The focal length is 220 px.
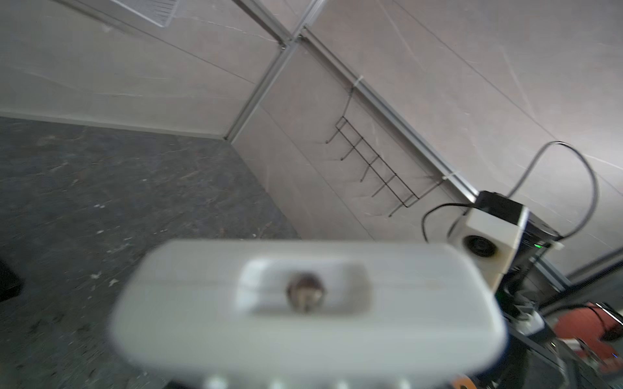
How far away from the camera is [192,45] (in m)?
0.562

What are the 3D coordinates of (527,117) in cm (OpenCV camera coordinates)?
(53.9, -15.4, 54.3)

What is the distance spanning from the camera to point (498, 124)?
0.567 meters

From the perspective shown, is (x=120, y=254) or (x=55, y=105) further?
(x=55, y=105)

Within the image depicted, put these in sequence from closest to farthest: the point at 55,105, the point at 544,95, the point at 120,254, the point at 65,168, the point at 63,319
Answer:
the point at 63,319 < the point at 120,254 < the point at 65,168 < the point at 55,105 < the point at 544,95

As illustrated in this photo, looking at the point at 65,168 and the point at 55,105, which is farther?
the point at 55,105

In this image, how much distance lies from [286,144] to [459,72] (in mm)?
568

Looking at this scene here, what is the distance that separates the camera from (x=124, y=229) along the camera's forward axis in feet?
1.325

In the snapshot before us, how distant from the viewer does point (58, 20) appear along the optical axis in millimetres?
377

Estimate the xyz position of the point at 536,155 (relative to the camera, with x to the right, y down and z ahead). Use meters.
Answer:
(0.561, -0.066, 0.542)

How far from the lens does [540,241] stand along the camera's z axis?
203 millimetres

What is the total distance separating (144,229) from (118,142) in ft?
0.780

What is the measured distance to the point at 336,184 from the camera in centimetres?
76.1

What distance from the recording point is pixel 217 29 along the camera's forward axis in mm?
575

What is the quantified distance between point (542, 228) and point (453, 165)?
45.7 cm

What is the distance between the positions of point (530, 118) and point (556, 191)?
17.8 cm

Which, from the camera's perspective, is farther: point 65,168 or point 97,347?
point 65,168

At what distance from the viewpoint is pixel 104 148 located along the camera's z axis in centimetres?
48.3

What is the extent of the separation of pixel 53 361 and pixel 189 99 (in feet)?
1.974

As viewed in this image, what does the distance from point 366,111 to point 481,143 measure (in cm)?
32.3

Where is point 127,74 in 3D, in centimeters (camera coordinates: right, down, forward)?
(-42.6, -23.7, 50.4)

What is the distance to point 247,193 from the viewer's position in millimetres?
728

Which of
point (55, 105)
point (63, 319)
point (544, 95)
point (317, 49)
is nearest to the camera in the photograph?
point (63, 319)
